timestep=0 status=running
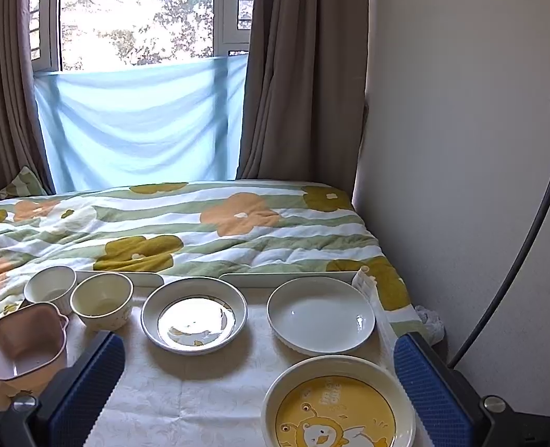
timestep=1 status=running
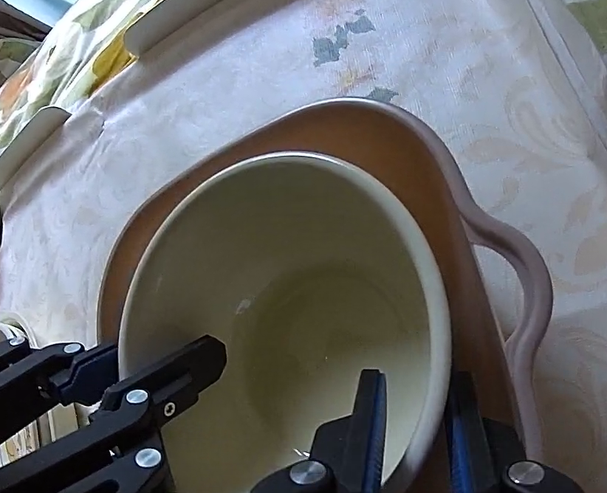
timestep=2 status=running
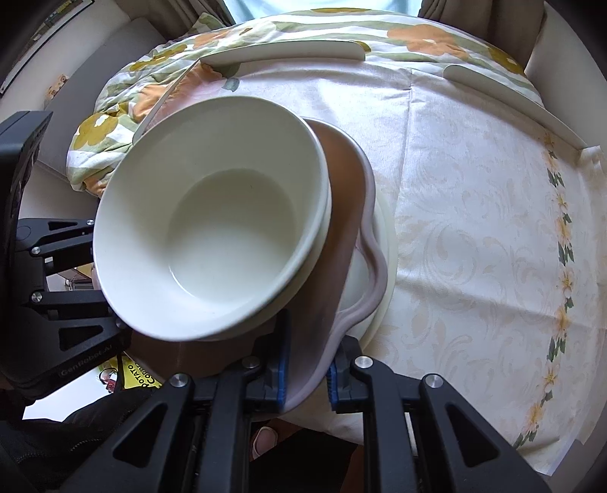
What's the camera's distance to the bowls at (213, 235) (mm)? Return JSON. {"answer_mm": 118}
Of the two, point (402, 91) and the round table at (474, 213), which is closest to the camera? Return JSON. {"answer": "round table at (474, 213)"}
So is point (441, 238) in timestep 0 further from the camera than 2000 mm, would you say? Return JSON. {"answer": false}
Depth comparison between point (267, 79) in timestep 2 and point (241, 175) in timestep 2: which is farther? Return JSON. {"answer": "point (267, 79) in timestep 2"}
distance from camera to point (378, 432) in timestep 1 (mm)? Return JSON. {"answer_mm": 87}
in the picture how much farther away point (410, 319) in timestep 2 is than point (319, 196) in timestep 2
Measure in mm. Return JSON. {"answer_mm": 78}
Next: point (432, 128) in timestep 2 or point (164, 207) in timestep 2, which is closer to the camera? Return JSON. {"answer": "point (164, 207) in timestep 2"}
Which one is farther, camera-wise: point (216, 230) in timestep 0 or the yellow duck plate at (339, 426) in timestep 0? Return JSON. {"answer": "point (216, 230) in timestep 0"}
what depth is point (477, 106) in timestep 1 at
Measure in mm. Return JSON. {"answer_mm": 171}
